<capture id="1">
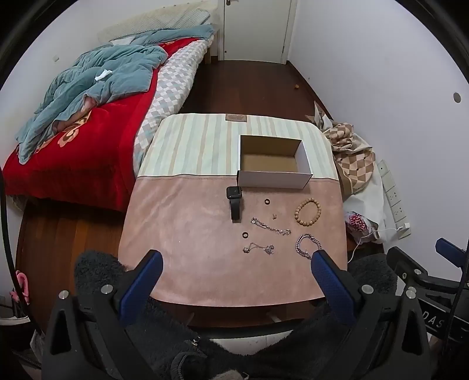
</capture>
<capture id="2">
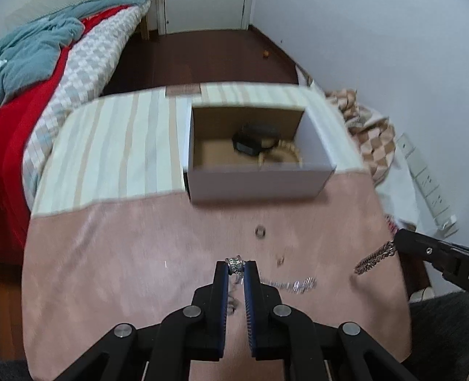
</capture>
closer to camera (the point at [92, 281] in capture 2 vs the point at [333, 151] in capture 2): the point at [92, 281] in capture 2
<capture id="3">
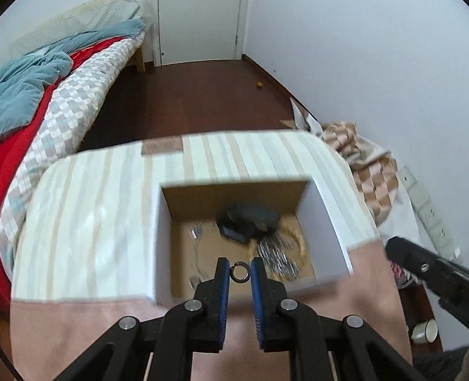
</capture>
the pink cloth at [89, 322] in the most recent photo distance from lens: 17.2 cm
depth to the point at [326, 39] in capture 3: 88.8 cm
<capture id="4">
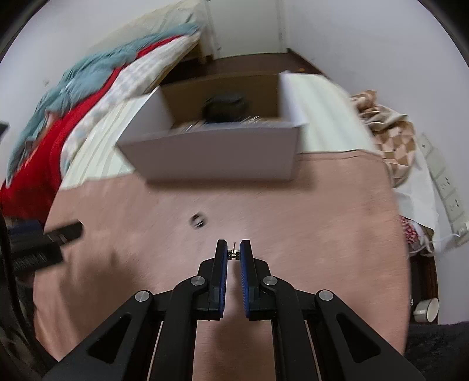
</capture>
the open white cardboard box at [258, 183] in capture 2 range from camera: 26.8 cm
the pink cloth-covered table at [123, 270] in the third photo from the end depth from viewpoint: 23.4 cm
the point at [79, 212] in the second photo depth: 26.7 cm
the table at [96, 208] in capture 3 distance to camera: 27.2 cm
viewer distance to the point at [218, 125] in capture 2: 33.5 cm
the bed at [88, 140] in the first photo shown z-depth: 46.0 cm
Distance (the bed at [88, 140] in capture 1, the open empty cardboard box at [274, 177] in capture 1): 64.6 cm
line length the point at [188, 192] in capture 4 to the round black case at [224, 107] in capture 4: 10.7 cm
